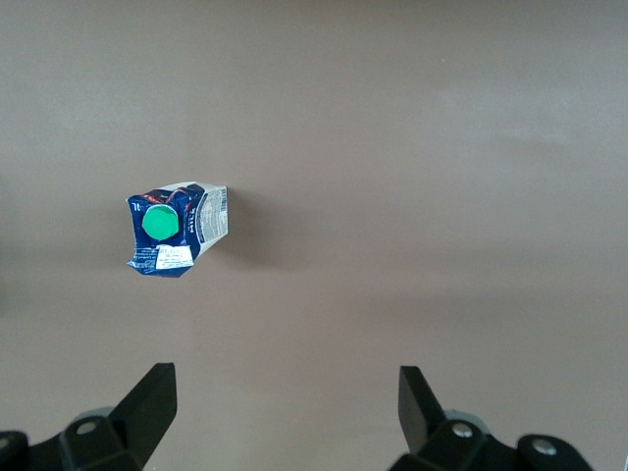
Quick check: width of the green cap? Looks like 33 millimeters.
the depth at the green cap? 352 millimeters, roughly.
